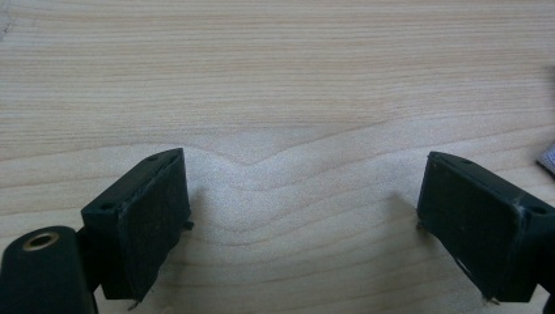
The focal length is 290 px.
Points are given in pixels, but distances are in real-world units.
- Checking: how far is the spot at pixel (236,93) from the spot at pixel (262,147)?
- 2.9 cm.
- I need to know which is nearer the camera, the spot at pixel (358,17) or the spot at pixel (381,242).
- The spot at pixel (381,242).
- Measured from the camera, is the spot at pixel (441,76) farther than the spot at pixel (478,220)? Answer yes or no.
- Yes.
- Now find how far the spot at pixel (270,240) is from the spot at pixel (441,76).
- 10.5 cm.
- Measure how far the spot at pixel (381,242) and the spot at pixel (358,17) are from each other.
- 11.2 cm.
